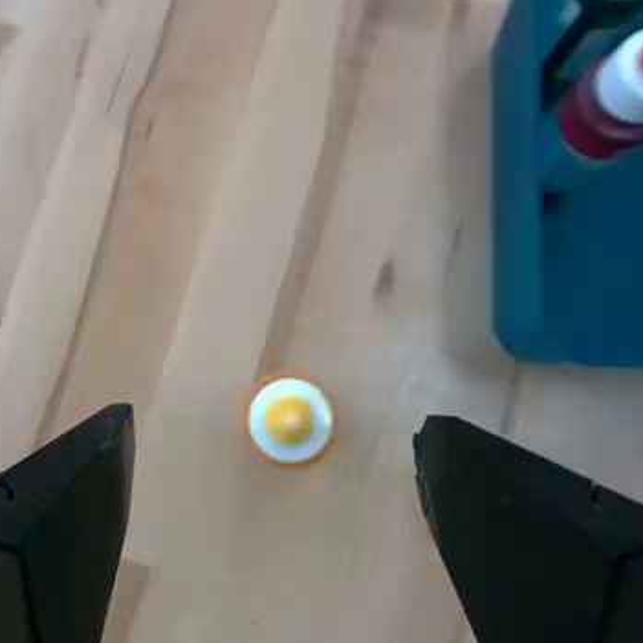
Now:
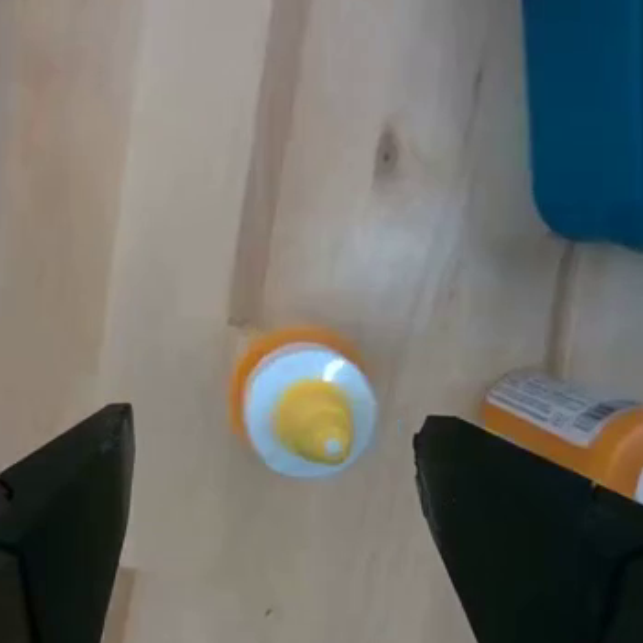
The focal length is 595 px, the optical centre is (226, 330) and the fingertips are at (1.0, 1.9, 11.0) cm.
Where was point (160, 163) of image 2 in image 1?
[222, 261]
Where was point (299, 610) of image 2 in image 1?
[284, 625]
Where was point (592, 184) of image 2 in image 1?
[518, 314]
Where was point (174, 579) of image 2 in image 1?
[180, 585]
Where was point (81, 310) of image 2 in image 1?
[148, 356]
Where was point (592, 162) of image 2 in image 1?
[518, 299]
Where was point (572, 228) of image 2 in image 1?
[511, 346]
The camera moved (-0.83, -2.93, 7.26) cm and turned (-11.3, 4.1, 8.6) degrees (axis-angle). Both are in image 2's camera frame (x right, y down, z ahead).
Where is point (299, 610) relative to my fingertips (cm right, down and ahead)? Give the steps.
Match in image 1: (284, 625)
Lens distortion: small
Corrected for the turn = (284, 625) rotated by (11.3, -4.1, -8.6) degrees = (270, 482)
Disparity in y = 482 − 610 = -128 px
Pixels from centre = 482 − 330 = 152 px
Depth = (focal length × move down − pixels from centre × move ahead) ÷ disparity = (595 × (-2.93) − 152 × 7.26) ÷ (-128) = (-1743.35 − 1103.52) ÷ (-128) = -2846.87 ÷ (-128) = 22.2 cm
Right of the camera = (x − centre x) × depth ÷ focal length = (299 − 226) × 22.2 ÷ 595 = 2.7 cm
Down from the camera = (y − centre y) × depth ÷ focal length = (610 − 330) × 22.2 ÷ 595 = 10.4 cm
Offset = (right, down, depth) − fingertips = (2.7, 10.4, 22.2) − (1.0, 1.9, 11.0) = (1.7, 8.5, 11.2) cm
Between the fingers? no
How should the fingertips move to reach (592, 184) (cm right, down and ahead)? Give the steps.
Match in image 1: (518, 314)
Lens distortion: small
Corrected for the turn = (518, 314) rotated by (11.3, -4.1, -8.6) degrees = (461, 156)
Disparity in x = 461 − 592 = -131 px
Pixels from centre = 461 − 226 = 235 px
Depth = (focal length × move right − pixels from centre × move ahead) ÷ disparity = (595 × (-0.83) − 235 × 7.26) ÷ (-131) = (-493.85 − 1706.1) ÷ (-131) = -2199.95 ÷ (-131) = 16.8 cm
Right of the camera ≈ 10.5 cm
Down from the camera ≈ -4.2 cm
Offset = (right, down, depth) − fingertips = (10.5, -4.2, 16.8) − (1.0, 1.9, 11.0) = (9.5, -6.1, 5.8) cm
Between the fingers? no
